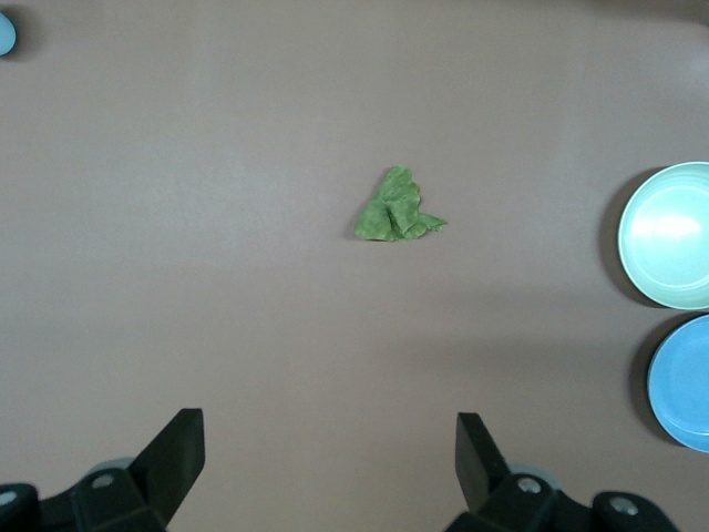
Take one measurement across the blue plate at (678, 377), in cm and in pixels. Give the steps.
True size: about 15.5 cm
Edge pixels: (678, 328), (678, 440)
Size in pixels = 440 - 328 = 112 px
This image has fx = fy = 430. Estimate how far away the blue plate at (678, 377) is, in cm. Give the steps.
Distance from the camera = focal length * true size / size in pixels = 430 * 15.5 / 112 = 59.5 cm
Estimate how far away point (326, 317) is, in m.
0.60
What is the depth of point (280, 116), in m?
0.59
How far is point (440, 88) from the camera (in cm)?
58.7
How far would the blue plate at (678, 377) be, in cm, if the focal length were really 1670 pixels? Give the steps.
Distance from the camera = focal length * true size / size in pixels = 1670 * 15.5 / 112 = 231.1 cm
